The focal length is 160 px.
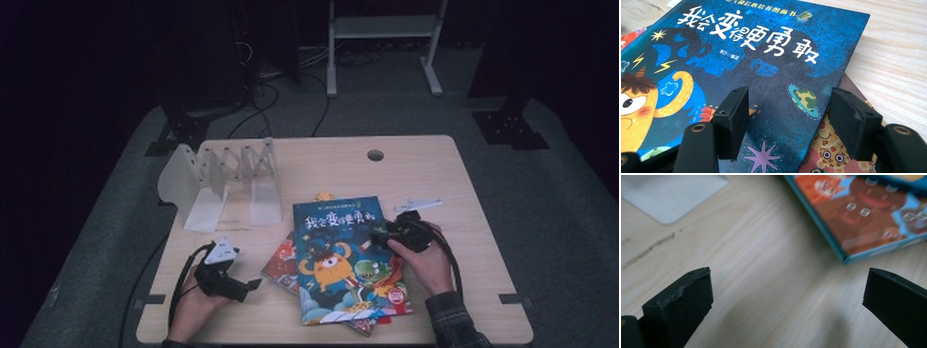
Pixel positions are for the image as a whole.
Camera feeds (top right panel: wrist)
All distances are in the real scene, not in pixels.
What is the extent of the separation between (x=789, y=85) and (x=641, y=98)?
0.368 ft

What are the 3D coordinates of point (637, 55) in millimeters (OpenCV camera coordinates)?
(-138, -31, 157)

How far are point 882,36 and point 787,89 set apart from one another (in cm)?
13.7

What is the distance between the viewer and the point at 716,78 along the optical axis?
0.117 meters

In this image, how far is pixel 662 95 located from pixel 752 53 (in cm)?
7.5

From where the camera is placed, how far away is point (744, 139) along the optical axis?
8.6 cm

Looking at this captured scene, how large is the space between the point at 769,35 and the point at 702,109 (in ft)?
0.268

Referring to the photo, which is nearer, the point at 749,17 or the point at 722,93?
the point at 722,93

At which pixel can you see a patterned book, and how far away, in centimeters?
(831, 151), 9.7 centimeters

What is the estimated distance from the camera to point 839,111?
0.081m

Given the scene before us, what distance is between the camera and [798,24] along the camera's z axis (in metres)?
0.140

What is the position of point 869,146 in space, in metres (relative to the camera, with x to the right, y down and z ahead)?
(0.040, 0.025, 0.066)

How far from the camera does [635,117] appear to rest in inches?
4.19

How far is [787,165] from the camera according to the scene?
0.078 metres

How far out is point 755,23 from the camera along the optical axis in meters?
0.154

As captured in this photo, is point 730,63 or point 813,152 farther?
point 730,63

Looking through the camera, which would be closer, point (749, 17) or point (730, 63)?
point (730, 63)

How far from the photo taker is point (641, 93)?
12.2 cm
